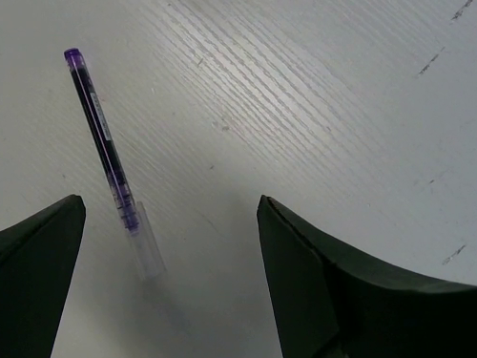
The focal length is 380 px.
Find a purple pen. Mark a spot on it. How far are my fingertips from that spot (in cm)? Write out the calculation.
Where the fingertips would meet: pixel (170, 205), depth ~ 14.9 cm
Purple pen: pixel (132, 211), depth ~ 22.0 cm
Ahead = object depth - fingertip depth = 22.0 - 14.9 = 7.1 cm
Right of the fingertips ~ -2.6 cm
Down from the fingertips ~ 1.1 cm
Straight-line distance = sqrt(ahead**2 + right**2 + down**2) = sqrt(7.1**2 + (-2.6)**2 + 1.1**2) = 7.6 cm
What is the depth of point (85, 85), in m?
0.220
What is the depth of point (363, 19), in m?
0.203
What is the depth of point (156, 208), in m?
0.222
